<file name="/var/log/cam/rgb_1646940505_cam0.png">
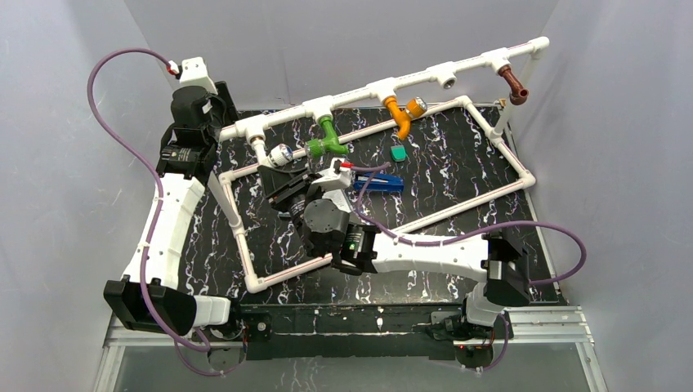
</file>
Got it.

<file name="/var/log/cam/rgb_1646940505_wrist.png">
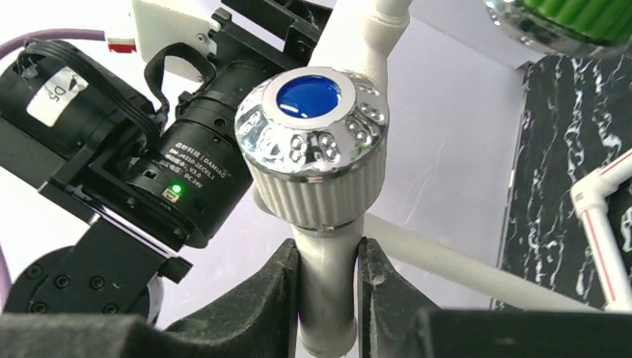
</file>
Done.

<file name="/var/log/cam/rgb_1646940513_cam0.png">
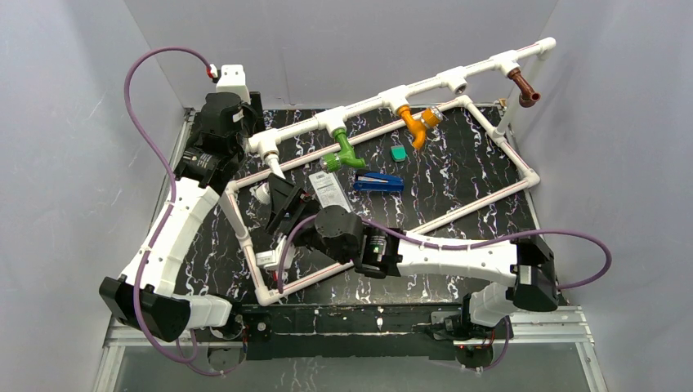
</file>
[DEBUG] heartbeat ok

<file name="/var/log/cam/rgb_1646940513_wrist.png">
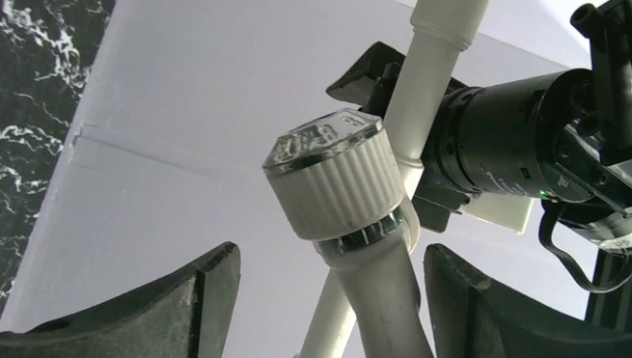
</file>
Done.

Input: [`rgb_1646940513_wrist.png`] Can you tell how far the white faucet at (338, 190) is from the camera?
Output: 0.112 m
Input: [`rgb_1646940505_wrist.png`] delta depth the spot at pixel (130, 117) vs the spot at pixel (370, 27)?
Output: 0.042 m
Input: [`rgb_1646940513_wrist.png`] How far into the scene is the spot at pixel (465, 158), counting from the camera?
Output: 0.203 m
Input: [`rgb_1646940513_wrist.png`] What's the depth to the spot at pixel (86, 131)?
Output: 0.689 m
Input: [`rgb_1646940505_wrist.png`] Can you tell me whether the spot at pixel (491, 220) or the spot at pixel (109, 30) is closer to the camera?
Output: The spot at pixel (109, 30)
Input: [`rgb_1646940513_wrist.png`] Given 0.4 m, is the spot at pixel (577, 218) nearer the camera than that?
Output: Yes
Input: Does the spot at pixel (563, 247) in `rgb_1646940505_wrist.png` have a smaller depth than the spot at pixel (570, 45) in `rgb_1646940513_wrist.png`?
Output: Yes
